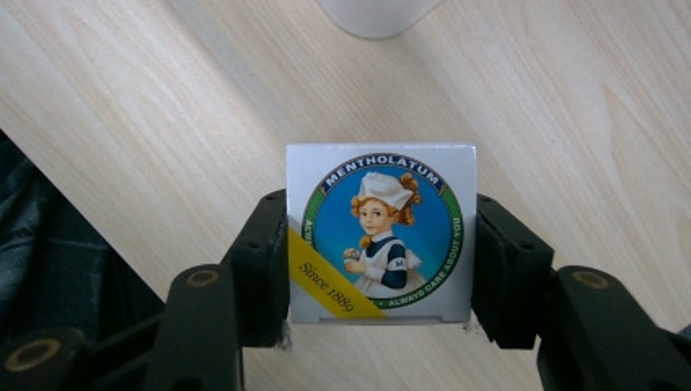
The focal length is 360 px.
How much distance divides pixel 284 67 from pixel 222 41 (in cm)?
3.3

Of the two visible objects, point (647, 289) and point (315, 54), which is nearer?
point (315, 54)

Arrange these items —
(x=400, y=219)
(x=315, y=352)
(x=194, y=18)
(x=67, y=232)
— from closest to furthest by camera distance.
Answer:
(x=400, y=219)
(x=194, y=18)
(x=315, y=352)
(x=67, y=232)

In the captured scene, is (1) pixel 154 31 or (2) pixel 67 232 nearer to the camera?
(1) pixel 154 31

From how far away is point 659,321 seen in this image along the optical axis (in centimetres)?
20.7

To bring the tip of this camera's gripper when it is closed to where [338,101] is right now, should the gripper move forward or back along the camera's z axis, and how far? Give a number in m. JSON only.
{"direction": "forward", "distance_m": 0.072}

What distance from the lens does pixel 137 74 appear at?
0.586 feet

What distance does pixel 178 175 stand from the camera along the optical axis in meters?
0.19

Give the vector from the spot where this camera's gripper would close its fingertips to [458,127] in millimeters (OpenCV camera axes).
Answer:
(52, -42, 76)

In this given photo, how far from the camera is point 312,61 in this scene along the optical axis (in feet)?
0.59

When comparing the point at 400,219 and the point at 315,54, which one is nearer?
the point at 400,219

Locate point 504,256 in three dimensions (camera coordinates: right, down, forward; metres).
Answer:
(0.033, 0.013, 0.074)

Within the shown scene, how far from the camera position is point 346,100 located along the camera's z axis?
0.605 ft

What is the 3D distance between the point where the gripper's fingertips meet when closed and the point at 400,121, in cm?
9.0

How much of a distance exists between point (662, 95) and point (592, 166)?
52 mm

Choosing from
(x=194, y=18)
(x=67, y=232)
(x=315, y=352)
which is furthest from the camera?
(x=67, y=232)

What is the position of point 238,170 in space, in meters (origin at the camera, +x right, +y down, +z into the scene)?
(-0.056, -0.013, 0.187)

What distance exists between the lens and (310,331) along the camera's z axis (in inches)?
7.82

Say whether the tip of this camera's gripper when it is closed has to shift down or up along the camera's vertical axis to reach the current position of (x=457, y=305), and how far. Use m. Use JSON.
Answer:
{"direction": "down", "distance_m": 0.021}

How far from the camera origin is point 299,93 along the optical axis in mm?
183

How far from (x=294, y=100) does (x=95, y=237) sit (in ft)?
0.58

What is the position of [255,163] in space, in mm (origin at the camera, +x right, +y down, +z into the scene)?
(-47, -17, 187)

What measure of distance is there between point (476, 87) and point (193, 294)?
17.3cm

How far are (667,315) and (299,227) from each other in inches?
9.54

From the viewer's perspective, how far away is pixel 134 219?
0.617 feet

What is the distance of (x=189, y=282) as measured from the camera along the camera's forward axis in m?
0.07

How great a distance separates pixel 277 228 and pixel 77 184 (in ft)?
0.54
